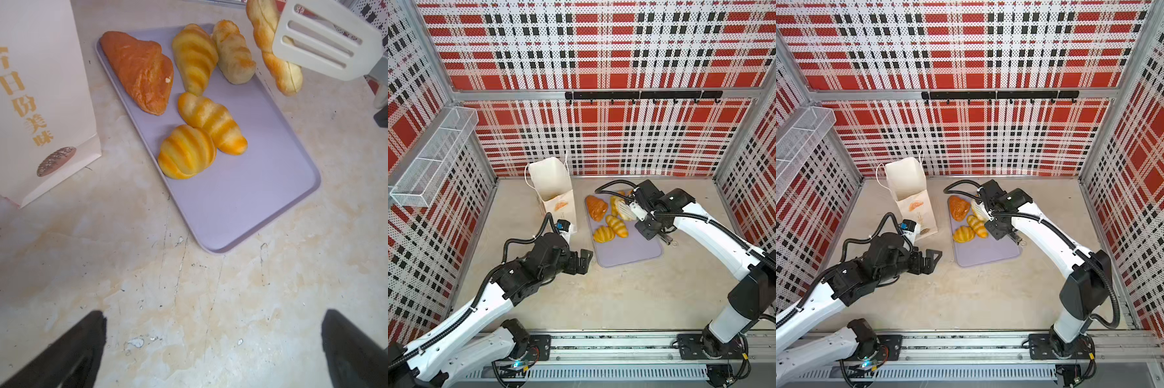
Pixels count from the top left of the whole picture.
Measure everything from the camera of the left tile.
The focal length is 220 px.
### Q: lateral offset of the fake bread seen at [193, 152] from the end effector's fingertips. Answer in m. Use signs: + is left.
0.023

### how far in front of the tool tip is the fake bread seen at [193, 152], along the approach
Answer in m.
0.233

